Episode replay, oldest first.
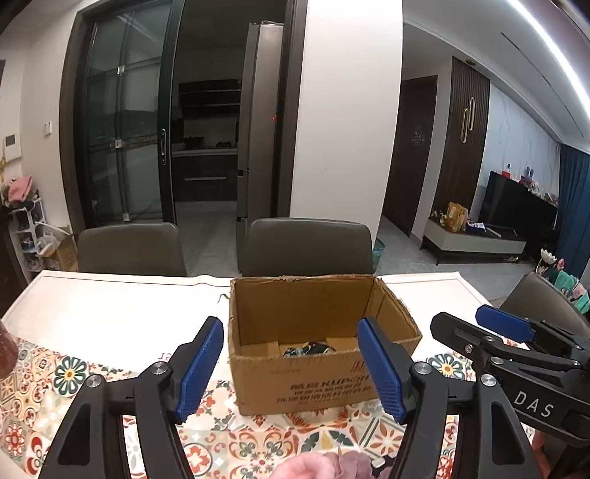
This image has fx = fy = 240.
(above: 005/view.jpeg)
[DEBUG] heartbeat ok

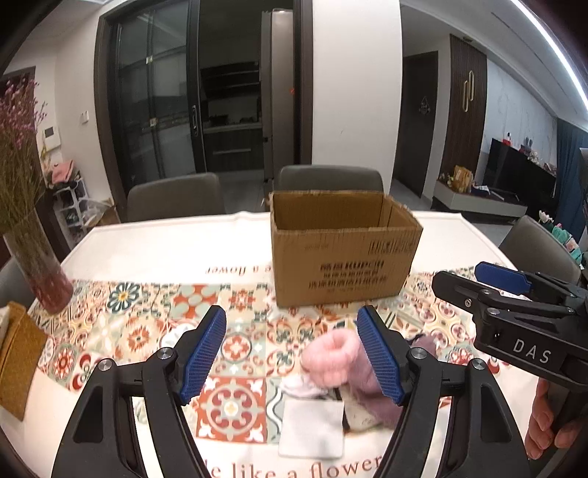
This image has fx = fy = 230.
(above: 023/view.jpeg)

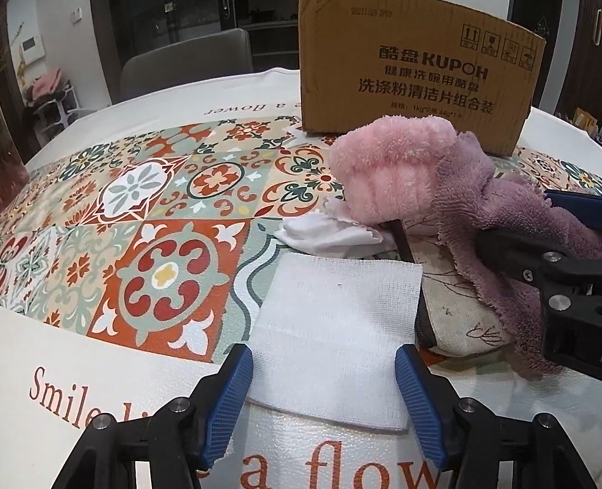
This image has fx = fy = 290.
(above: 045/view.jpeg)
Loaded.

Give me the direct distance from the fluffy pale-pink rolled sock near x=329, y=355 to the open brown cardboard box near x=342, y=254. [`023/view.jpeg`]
Just about 14.1 centimeters.
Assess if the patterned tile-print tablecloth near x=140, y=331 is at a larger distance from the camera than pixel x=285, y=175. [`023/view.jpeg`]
no
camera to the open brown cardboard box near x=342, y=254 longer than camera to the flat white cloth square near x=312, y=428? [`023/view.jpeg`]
yes
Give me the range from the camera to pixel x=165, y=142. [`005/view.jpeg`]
Looks like 119.7 centimeters.
